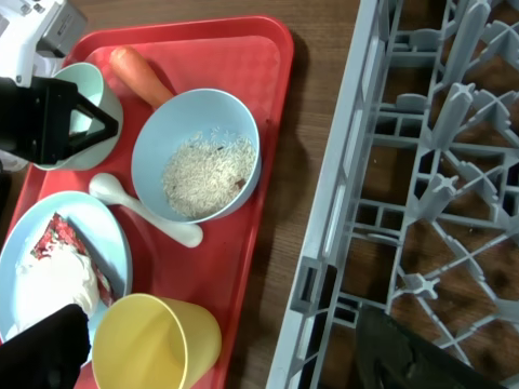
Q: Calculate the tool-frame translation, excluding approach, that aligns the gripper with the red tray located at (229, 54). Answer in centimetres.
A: right by 0.8 cm; up by 5.2 cm
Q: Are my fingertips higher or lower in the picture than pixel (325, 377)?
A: higher
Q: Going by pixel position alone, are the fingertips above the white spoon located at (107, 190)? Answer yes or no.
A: no
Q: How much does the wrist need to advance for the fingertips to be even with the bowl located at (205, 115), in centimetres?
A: 25.5 cm
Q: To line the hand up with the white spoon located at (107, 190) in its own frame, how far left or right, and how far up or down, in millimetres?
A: left by 120 mm; down by 78 mm
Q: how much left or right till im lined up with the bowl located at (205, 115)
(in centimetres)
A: left by 1.5 cm
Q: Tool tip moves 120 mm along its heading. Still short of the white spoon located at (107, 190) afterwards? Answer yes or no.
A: yes
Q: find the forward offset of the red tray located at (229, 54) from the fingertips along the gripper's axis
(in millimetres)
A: 316 mm
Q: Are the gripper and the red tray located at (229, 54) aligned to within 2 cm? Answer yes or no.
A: no
